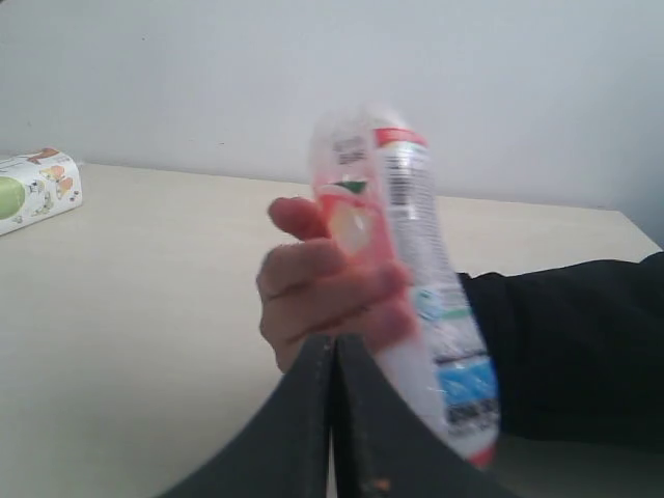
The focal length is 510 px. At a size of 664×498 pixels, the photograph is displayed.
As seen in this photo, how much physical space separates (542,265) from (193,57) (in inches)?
19.65

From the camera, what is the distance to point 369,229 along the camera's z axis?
0.239 metres

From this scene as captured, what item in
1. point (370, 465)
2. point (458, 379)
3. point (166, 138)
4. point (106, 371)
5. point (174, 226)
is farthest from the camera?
point (166, 138)

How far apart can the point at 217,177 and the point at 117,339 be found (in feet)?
1.193

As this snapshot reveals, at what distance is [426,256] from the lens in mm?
232

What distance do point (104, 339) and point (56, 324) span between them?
4.6 centimetres

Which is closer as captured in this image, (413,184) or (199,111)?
(413,184)

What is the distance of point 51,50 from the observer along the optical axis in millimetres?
697

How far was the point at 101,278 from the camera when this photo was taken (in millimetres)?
471

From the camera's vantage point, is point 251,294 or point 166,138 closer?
point 251,294

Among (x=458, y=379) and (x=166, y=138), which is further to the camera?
(x=166, y=138)

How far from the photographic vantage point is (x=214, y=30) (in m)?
0.655

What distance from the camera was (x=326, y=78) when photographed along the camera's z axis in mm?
666

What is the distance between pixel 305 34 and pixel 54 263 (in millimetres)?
392

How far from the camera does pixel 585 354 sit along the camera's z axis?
0.270 meters

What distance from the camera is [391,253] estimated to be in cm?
23.1

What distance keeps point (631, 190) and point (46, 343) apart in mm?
717

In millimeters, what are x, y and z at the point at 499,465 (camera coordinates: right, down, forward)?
(102, 143, 312)

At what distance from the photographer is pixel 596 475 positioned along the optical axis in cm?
31.0

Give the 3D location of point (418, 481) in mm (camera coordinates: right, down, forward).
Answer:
(11, 32, 64)

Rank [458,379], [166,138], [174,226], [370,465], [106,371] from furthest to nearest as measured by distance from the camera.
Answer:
[166,138]
[174,226]
[106,371]
[458,379]
[370,465]

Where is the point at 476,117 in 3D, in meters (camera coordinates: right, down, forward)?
(0.192, -0.146, 0.675)

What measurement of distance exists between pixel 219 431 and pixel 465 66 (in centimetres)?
51.9
